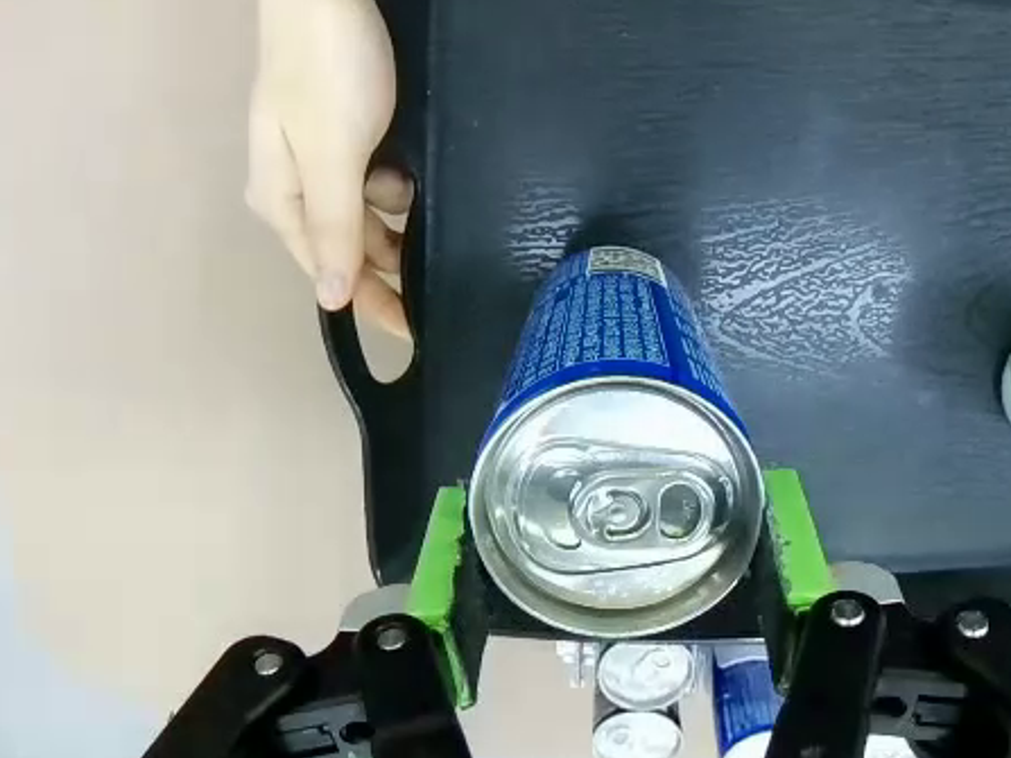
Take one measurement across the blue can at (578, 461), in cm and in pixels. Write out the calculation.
Actual span ≈ 4.9 cm
Endpoints: (469, 512), (724, 395)
Span in the image = √((724 - 469)² + (512 - 395)²) = 281 px
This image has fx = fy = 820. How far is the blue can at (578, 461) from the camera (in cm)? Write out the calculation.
Distance from the camera = focal length · actual span / span in the image = 820 · 4.9 / 281 = 14.3 cm
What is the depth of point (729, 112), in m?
0.294
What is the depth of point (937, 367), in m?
0.303
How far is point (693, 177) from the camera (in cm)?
29.9
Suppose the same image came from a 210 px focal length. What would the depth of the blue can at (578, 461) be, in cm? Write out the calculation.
Distance from the camera = focal length · actual span / span in the image = 210 · 4.9 / 281 = 3.7 cm
